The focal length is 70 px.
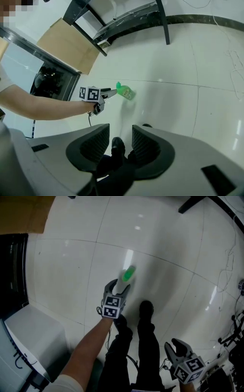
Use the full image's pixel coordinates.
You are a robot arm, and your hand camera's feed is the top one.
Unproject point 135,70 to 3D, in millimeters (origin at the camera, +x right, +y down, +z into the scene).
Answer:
(136, -263, 680)

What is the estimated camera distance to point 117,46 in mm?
989

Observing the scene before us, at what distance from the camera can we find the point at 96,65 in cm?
115.0

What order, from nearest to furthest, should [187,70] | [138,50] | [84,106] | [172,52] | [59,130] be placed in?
[84,106] < [187,70] < [172,52] < [138,50] < [59,130]

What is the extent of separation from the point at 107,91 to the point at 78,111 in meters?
0.181

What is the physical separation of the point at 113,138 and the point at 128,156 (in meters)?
0.173

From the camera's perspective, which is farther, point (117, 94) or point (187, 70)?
point (117, 94)

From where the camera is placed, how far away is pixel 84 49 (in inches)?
40.41

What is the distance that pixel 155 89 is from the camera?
534 millimetres

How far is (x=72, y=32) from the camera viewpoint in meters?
0.776

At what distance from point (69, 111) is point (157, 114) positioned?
1.689ft

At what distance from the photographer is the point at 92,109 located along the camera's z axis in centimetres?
36.5

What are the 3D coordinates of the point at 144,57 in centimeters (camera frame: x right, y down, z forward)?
(23.4, -42.0, 66.8)

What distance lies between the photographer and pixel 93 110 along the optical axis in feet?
1.243

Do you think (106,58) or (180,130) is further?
(106,58)

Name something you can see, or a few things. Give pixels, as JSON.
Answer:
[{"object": "dark shoe", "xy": [116, 147]}]

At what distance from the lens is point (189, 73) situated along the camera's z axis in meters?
0.407

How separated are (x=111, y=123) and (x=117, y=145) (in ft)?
0.682
